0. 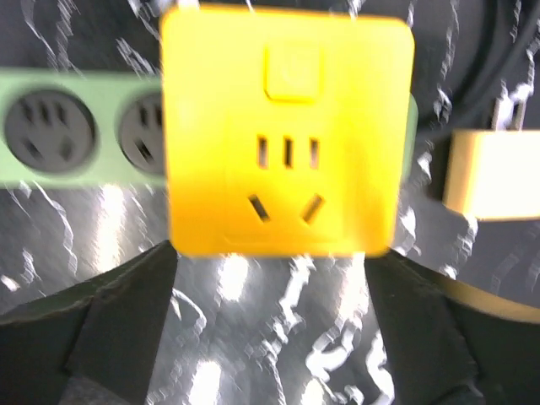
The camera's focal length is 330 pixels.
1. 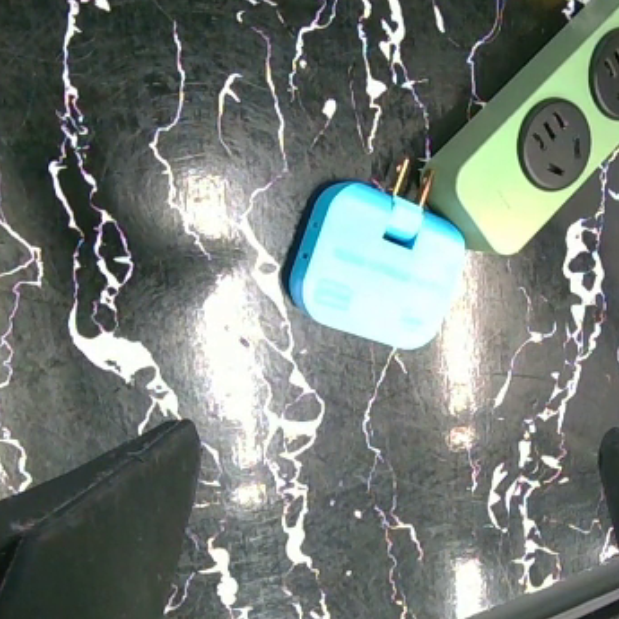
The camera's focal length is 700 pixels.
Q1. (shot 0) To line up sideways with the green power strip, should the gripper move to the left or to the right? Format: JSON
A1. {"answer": "left"}

